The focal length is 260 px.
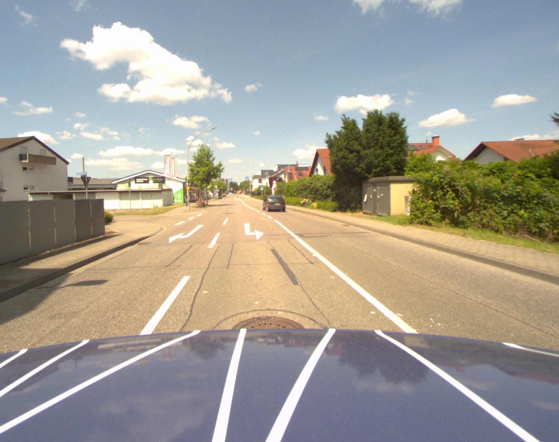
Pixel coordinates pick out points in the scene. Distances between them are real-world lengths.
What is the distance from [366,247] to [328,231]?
336 centimetres

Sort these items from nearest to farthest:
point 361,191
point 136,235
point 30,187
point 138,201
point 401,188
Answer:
point 136,235 < point 401,188 < point 361,191 < point 138,201 < point 30,187

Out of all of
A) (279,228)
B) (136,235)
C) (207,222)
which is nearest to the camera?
(136,235)

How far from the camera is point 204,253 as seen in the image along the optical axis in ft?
25.1

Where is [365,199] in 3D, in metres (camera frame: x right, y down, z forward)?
(5.09, -1.37, 16.88)

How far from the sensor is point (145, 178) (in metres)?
44.3

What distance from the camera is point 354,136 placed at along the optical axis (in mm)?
16059

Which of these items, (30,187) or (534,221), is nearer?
(534,221)

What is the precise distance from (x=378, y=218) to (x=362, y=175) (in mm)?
3267

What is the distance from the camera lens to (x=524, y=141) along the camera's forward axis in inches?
1525

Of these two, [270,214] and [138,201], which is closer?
[270,214]

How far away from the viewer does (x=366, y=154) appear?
617 inches

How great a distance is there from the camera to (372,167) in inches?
631

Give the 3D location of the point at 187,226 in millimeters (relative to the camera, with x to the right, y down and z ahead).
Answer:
(-5047, 313, 13895)

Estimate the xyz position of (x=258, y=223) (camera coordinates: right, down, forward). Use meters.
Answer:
(-1.25, 0.13, 14.58)

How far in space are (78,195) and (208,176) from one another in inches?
653

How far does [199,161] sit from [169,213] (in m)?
12.9

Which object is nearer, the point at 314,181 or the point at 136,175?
the point at 314,181

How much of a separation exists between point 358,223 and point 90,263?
11.4 meters

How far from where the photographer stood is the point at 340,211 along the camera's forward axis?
20.0m

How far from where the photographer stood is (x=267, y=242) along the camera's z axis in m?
9.31

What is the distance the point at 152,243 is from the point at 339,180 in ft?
45.6

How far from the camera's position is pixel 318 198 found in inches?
1010
